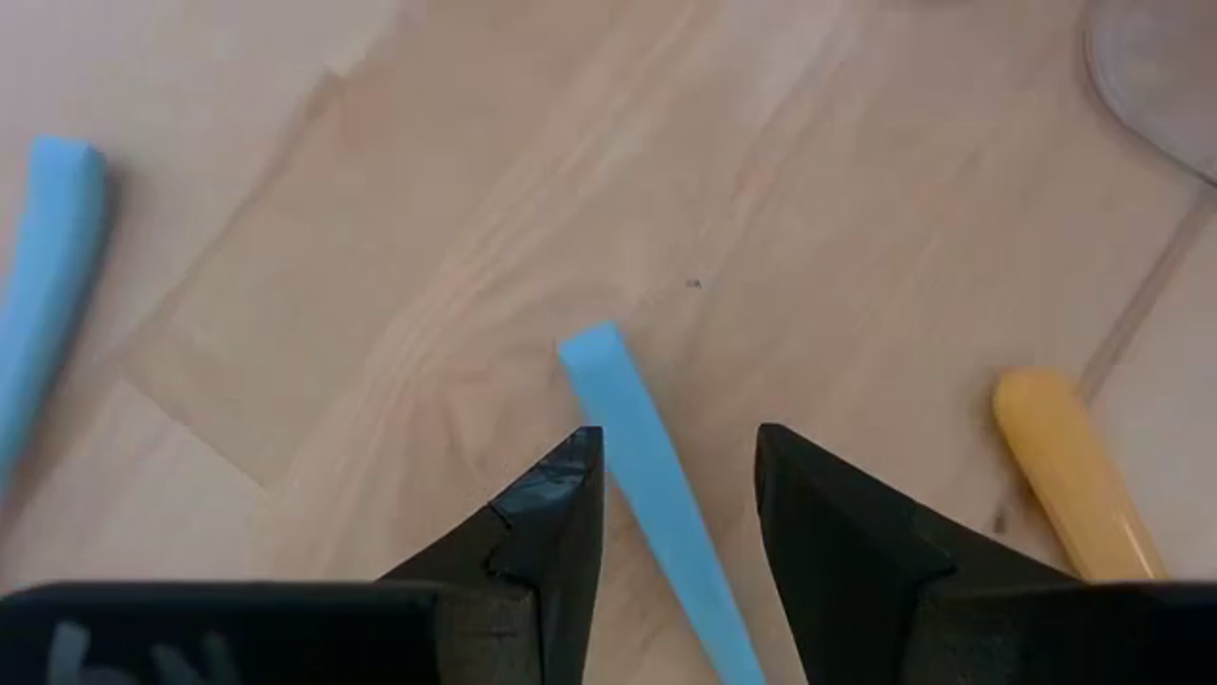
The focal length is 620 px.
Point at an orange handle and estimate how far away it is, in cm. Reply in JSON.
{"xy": [1075, 467], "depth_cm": 13.9}
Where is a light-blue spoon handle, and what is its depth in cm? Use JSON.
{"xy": [647, 478], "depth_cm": 14.4}
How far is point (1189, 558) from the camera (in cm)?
14.0
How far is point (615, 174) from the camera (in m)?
0.15
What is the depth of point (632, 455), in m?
0.14
